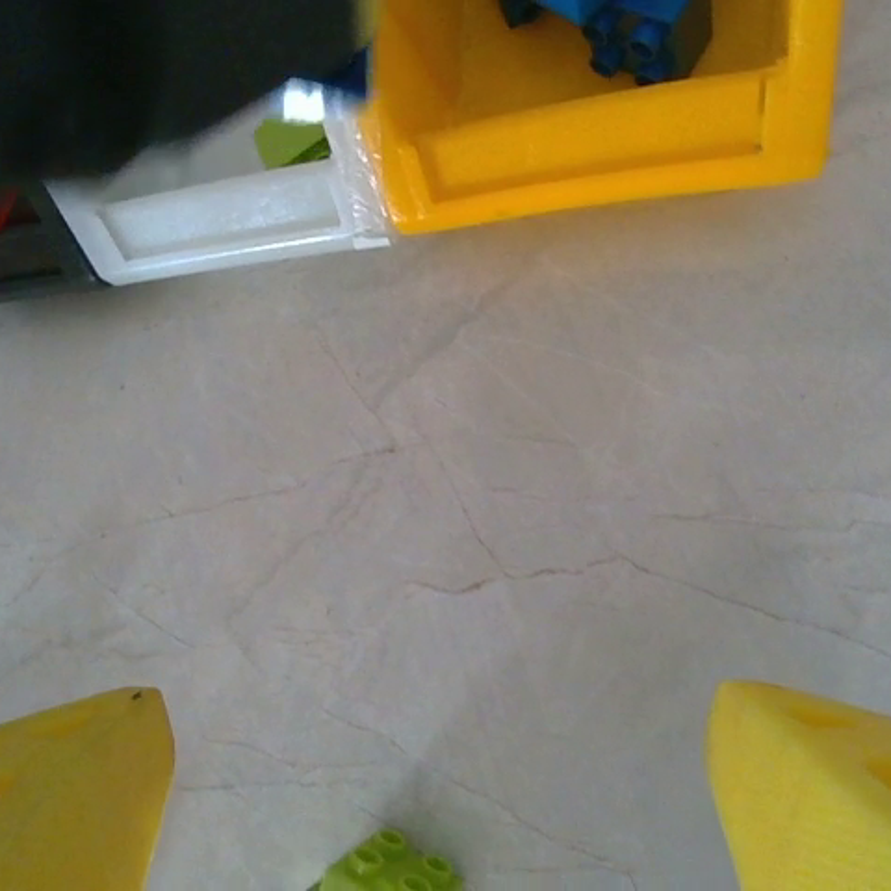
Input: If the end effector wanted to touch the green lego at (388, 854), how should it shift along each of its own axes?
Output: Left 1.2 centimeters; down 13.1 centimeters; forward 7.2 centimeters.
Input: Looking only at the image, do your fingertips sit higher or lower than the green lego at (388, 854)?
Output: Higher.
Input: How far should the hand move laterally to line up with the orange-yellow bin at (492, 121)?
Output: Right 1.7 centimeters.
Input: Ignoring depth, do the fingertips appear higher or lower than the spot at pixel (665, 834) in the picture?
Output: Higher.
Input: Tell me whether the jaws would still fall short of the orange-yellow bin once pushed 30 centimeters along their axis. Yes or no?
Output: No.
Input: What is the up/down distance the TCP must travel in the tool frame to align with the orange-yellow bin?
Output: Up 6.5 centimeters.
